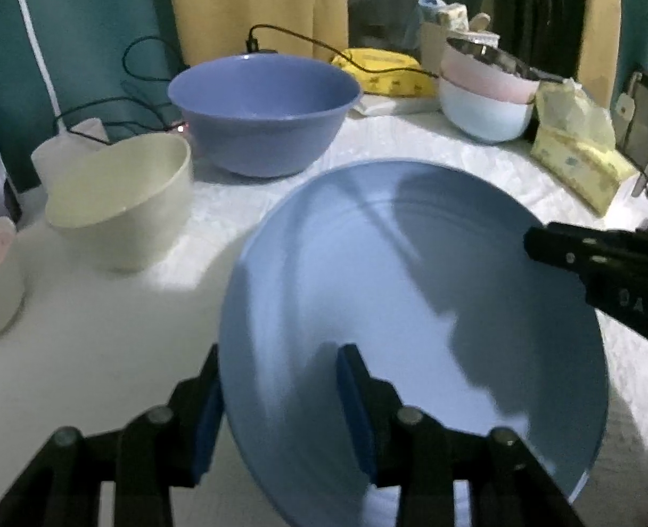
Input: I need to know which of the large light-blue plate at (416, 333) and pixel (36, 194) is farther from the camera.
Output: pixel (36, 194)
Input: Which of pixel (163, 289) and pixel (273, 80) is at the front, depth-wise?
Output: pixel (163, 289)
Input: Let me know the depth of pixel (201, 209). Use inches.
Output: 10.3
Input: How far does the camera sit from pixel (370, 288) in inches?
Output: 5.9
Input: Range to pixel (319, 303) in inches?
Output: 5.4
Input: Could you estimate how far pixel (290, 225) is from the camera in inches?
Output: 5.5
